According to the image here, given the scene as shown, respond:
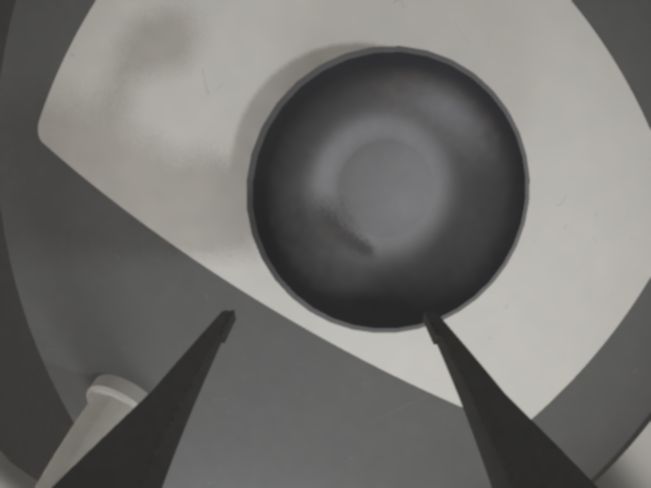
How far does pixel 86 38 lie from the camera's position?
0.13m

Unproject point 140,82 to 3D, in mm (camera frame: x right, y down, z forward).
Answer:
(-116, -101, 150)

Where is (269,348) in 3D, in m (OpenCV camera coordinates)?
(-0.041, 0.076, 0.214)

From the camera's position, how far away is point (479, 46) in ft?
0.48

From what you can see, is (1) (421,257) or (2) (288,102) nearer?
(2) (288,102)

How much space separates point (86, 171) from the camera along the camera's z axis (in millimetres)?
166

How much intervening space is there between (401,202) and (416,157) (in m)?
0.03

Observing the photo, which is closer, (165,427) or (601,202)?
(165,427)

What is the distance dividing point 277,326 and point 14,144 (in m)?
0.27

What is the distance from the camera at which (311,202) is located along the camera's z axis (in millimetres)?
172

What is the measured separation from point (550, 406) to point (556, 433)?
3.96 inches

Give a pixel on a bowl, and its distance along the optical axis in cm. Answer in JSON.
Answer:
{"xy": [388, 189], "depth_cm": 17.3}

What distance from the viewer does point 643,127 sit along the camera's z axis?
0.515 feet

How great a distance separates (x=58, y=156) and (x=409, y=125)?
246mm

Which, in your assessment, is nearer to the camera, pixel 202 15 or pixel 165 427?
pixel 165 427

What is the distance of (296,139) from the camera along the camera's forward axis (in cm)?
15.1

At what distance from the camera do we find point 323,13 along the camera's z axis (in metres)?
0.14

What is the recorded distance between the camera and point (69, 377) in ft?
0.77
